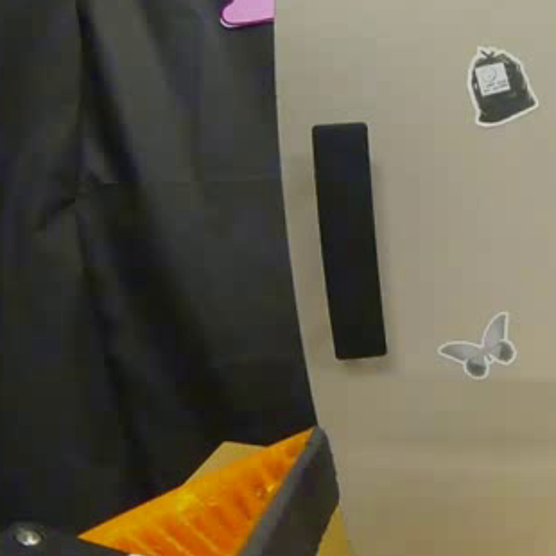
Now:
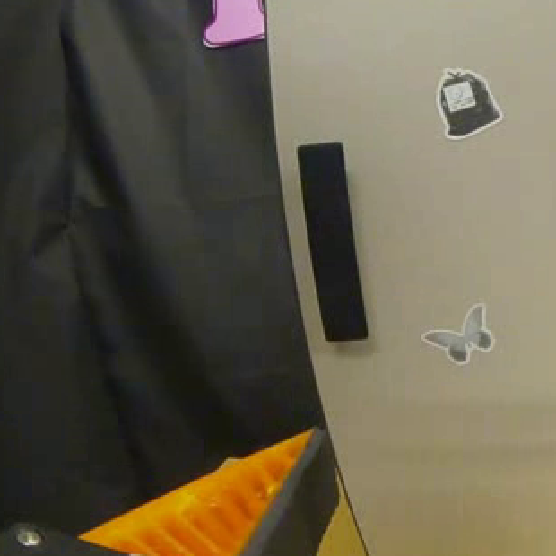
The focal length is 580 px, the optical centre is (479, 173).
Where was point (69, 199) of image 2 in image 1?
[77, 174]
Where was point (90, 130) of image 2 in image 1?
[111, 104]
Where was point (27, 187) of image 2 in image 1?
[36, 166]
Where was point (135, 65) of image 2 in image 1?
[166, 33]
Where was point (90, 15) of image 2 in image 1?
out of view
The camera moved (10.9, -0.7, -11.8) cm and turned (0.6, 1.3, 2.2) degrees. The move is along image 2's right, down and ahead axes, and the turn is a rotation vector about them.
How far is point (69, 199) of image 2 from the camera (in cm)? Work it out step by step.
Same point in image 1: (77, 174)
Lens distortion: too large to triangulate
Depth by eye ≈ 103.5 cm
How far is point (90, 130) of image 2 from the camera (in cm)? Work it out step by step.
Same point in image 1: (111, 104)
Lens distortion: too large to triangulate
Depth by eye ≈ 103.9 cm
